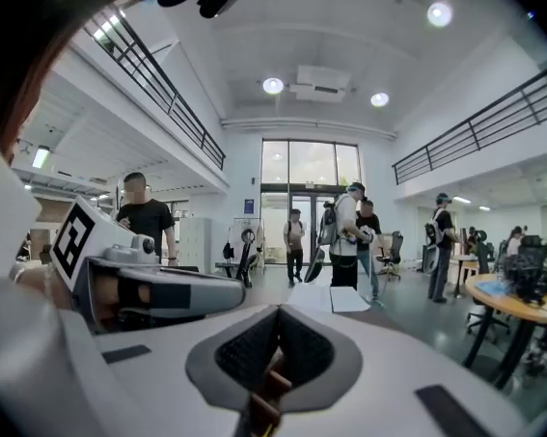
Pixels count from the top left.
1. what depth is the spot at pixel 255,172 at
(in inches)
around 170.2in
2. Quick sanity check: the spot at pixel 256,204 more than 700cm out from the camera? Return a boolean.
false
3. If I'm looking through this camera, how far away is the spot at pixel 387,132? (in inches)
around 150.9in
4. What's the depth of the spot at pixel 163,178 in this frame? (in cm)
around 332.1cm
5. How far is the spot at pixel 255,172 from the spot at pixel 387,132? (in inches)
around 186.1in
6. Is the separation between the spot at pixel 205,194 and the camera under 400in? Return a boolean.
true
